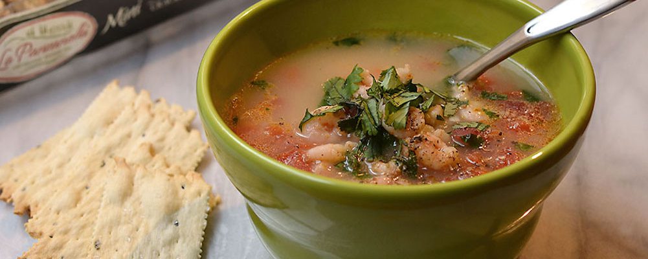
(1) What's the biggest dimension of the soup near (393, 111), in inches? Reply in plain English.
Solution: The longest side of the soup near (393, 111) is approximately 4.1 inches.
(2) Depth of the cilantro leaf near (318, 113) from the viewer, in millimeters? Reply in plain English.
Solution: The cilantro leaf near (318, 113) sits 311 millimeters from the camera.
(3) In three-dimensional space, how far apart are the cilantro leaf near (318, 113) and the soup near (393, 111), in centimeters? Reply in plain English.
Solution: Between the cilantro leaf near (318, 113) and the soup near (393, 111), the distance is 2.5 centimeters.
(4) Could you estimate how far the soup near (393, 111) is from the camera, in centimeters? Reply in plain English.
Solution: The soup near (393, 111) sits 30.1 centimeters from the camera.
